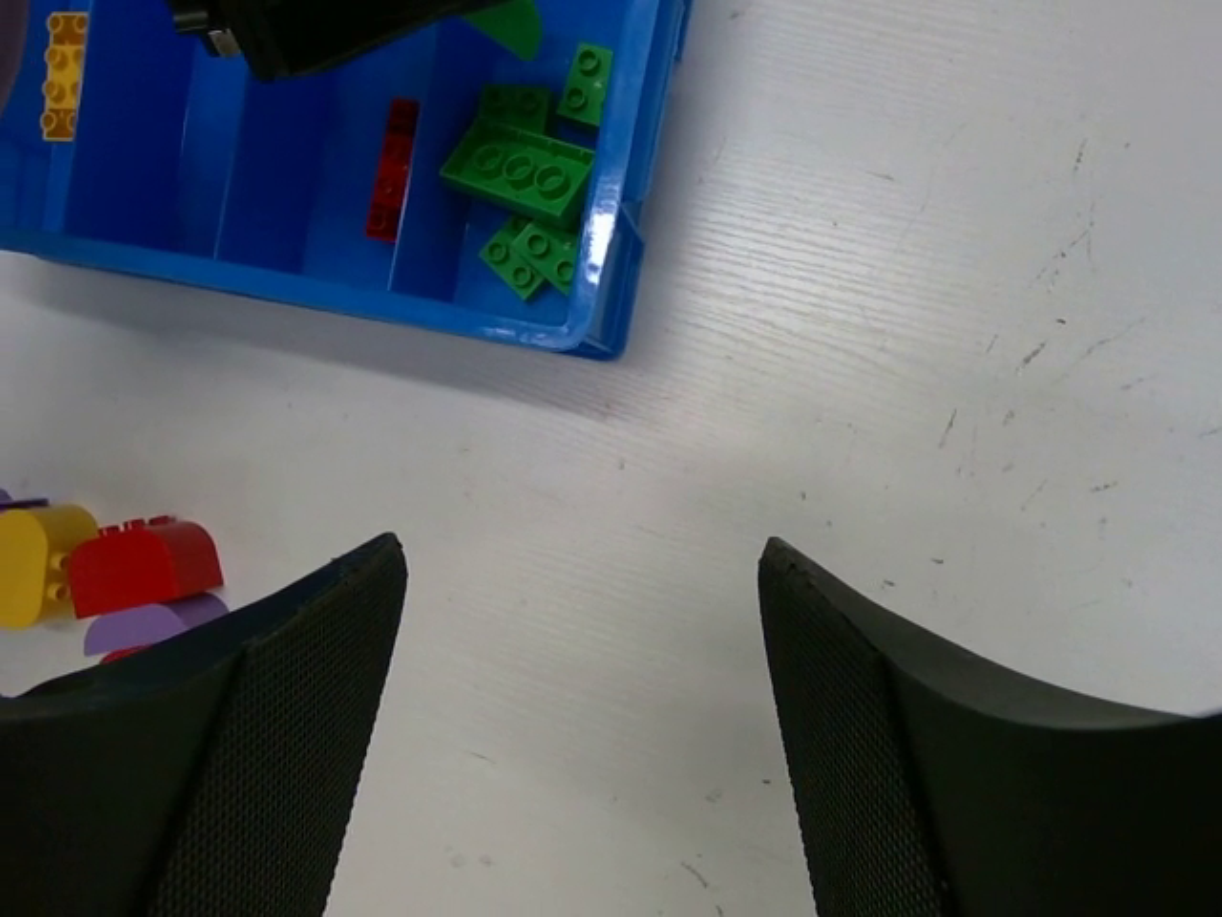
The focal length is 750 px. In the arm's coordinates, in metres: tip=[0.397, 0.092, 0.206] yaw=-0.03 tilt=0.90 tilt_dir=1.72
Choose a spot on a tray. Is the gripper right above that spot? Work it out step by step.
Tray: at (478, 316)
Going straight down, the gripper lands at: (692, 505)
Error right in the picture ≈ -0.067 m
Error up in the picture ≈ 0.070 m
Picture right, in the arm's axes = (cos(yaw), sin(yaw)) = (cos(-0.03), sin(-0.03)) = (1.000, -0.030)
Picture up, in the arm's axes = (-sin(yaw), cos(yaw)) = (0.030, 1.000)
Move = error right × picture right + error up × picture up = -0.067 × (1.000, -0.030) + 0.070 × (0.030, 1.000) = (-0.065, 0.072) m
New position = tip + move = (0.397, 0.092) + (-0.065, 0.072) = (0.332, 0.164) m
Distance to move = √((-0.065)² + 0.072²) = 0.097 m
Lined up (within 0.02 m)? 0.097 ≥ 0.02, so no
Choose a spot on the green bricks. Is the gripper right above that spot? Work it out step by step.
Green bricks: at (516, 169)
Going straight down, the gripper lands at: (692, 505)
Error right in the picture ≈ -0.069 m
Error up in the picture ≈ 0.140 m
Picture right, in the arm's axes = (cos(yaw), sin(yaw)) = (cos(-0.03), sin(-0.03)) = (1.000, -0.030)
Picture up, in the arm's axes = (-sin(yaw), cos(yaw)) = (0.030, 1.000)
Move = error right × picture right + error up × picture up = -0.069 × (1.000, -0.030) + 0.140 × (0.030, 1.000) = (-0.065, 0.142) m
New position = tip + move = (0.397, 0.092) + (-0.065, 0.142) = (0.332, 0.234) m
Distance to move = √((-0.065)² + 0.142²) = 0.156 m
Lined up (within 0.02 m)? 0.156 ≥ 0.02, so no
